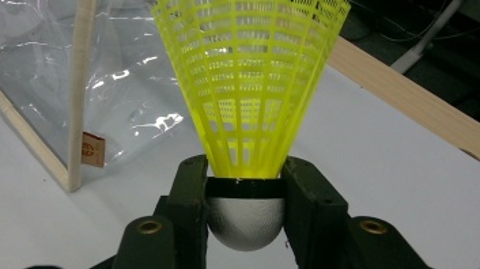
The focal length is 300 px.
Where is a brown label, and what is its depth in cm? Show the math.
Position in the image: (93, 141)
Opposite edges: (81, 149), (103, 150)
Apparent size = √((103 − 81)² + (150 − 149)²) = 22 px
Actual size ≈ 1.7 cm
Depth = focal length × actual size ÷ apparent size = 300 × 1.7 ÷ 22 = 23.2 cm
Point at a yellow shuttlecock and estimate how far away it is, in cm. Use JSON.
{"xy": [249, 46], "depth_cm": 8.0}
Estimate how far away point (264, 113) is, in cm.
8.5
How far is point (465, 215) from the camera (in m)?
0.278
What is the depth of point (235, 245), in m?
0.094
